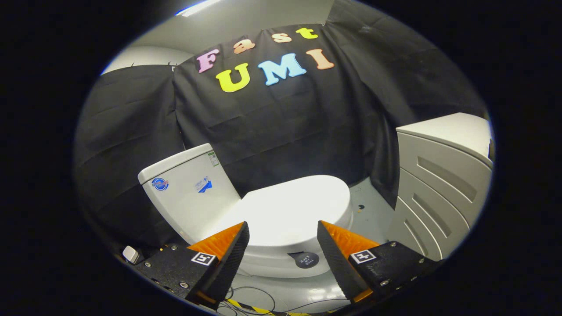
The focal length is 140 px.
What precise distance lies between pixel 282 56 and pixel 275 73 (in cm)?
24.9

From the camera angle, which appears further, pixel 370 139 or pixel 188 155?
pixel 370 139

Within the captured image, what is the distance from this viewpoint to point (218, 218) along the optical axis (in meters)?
0.461

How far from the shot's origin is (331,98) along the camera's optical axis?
1.007 meters

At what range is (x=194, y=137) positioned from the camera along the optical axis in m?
1.086

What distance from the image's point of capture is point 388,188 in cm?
83.4

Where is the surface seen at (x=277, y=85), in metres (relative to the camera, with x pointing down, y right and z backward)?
(-0.749, -0.062, -1.030)

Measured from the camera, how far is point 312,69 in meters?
0.957

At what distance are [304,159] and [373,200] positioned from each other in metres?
0.636

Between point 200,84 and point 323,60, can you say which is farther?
point 200,84

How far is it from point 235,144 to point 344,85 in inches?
42.74

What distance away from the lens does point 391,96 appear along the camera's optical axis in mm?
619

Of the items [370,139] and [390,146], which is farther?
[370,139]

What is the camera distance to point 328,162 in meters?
1.133

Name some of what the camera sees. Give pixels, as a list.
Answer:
- small white box (131,254)
- round dark label (305,260)

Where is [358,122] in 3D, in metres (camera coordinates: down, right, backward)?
(-0.394, 0.611, -1.045)

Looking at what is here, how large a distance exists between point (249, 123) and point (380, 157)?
1.088 metres

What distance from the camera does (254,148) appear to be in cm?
113.6
